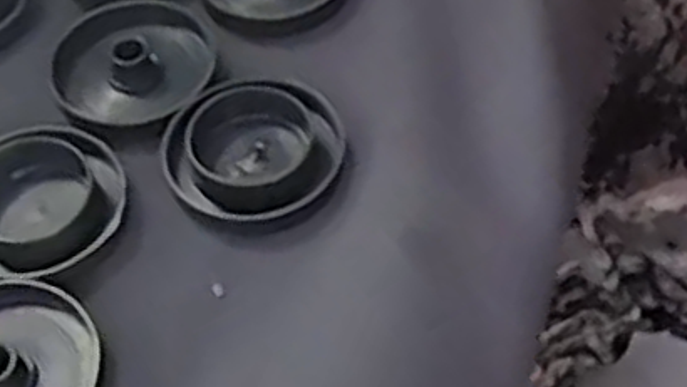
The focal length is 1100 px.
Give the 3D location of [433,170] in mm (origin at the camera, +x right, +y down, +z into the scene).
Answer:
(16, -4, 202)

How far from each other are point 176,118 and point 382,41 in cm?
4.7

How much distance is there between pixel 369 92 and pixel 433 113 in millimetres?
14

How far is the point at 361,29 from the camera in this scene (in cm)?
22.6

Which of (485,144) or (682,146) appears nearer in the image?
(485,144)

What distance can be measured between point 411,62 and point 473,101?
0.052 ft

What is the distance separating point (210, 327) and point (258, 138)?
0.04 metres

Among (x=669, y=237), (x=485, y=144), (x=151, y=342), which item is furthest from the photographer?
(x=669, y=237)

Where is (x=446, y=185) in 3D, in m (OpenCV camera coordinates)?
(0.018, -0.002, 0.198)

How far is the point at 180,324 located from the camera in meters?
0.19

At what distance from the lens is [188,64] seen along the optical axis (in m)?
0.22

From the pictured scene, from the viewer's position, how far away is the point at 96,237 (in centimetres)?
19.1

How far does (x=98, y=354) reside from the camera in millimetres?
182

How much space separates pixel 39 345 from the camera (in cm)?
18.1

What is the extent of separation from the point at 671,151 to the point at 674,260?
4.9cm

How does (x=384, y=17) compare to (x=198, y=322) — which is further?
(x=384, y=17)

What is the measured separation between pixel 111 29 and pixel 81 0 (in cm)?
1.1

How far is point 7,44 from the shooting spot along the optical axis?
223 millimetres

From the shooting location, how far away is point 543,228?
0.641 feet

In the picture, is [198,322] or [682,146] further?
[682,146]

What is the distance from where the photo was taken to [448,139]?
208 mm

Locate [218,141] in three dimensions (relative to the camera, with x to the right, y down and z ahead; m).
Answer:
(-0.024, -0.010, 0.209)

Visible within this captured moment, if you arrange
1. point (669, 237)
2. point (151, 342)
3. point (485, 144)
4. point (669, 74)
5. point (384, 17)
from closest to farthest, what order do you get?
point (151, 342) → point (485, 144) → point (384, 17) → point (669, 74) → point (669, 237)
